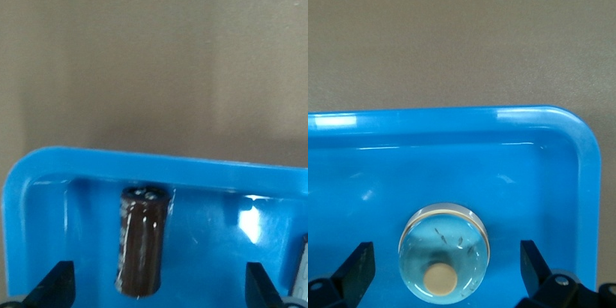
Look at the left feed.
The estimated depth of the tray at pixel (235,172) from the camera is 14.6 centimetres.
Edge to edge, the brown capacitor at pixel (140,240) spans 2.4 centimetres.
In real life, the brown capacitor at pixel (140,240) is about 6.6 centimetres long.
